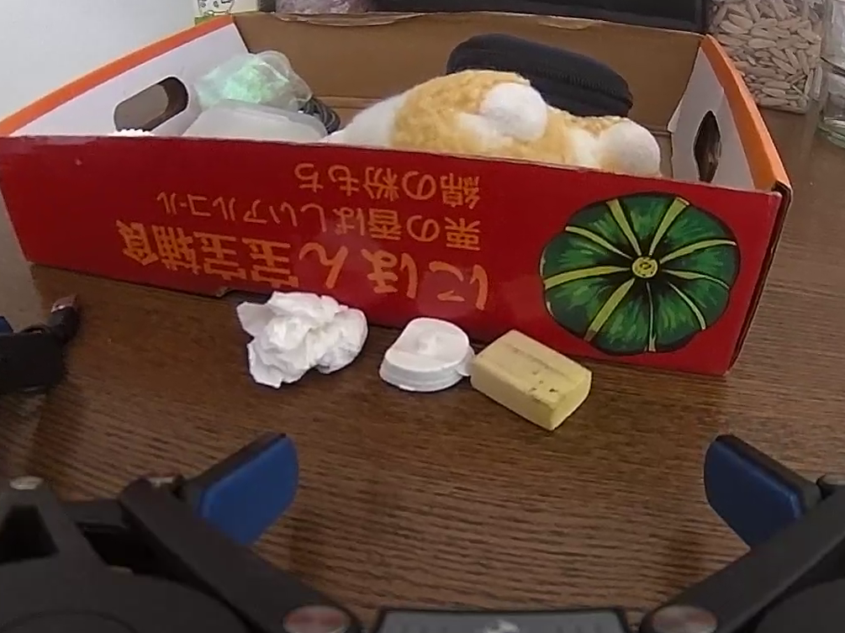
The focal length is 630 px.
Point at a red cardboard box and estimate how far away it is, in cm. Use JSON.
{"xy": [607, 266], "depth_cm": 17.9}
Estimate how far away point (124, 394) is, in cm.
17.9
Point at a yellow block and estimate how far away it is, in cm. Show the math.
Pixel: (518, 372)
Opposite edges: (481, 352), (578, 406)
Size in pixels = sqrt((578 - 481)**2 + (406 - 352)**2) = 111 px
Physical size ~ 3.3 cm
Depth = focal length * physical size / size in pixels = 630 * 3.3 / 111 = 18.7 cm
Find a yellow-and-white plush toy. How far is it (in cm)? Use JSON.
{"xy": [494, 114], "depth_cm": 17.7}
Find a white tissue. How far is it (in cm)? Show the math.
Pixel: (298, 330)
Opposite edges: (293, 293), (314, 367)
Size in pixels = sqrt((314 - 293)**2 + (367 - 293)**2) = 77 px
Physical size ~ 2.4 cm
Depth = focal length * physical size / size in pixels = 630 * 2.4 / 77 = 19.6 cm
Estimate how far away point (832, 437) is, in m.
0.176
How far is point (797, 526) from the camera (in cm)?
7.2
